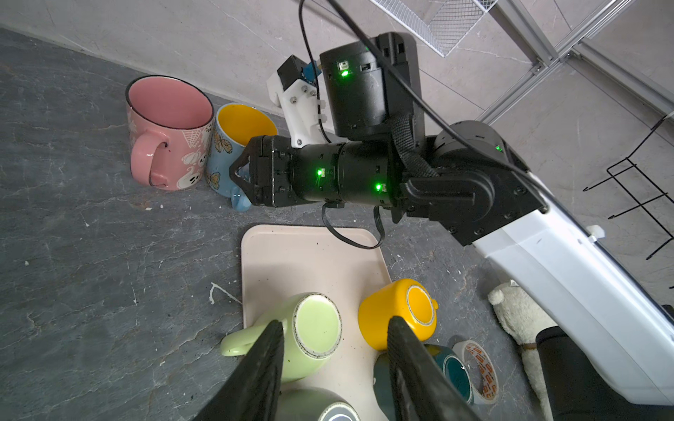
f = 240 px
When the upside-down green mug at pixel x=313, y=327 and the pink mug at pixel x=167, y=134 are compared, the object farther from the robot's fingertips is the pink mug.
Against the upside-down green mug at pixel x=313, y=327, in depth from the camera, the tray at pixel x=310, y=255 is farther.
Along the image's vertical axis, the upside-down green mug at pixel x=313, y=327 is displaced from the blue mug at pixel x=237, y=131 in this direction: down.
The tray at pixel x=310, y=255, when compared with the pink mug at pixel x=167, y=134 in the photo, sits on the right.
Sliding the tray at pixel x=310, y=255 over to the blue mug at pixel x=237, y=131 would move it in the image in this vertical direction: up.
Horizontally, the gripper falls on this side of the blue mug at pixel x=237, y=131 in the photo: right
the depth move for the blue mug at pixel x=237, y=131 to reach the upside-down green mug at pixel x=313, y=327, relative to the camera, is closer
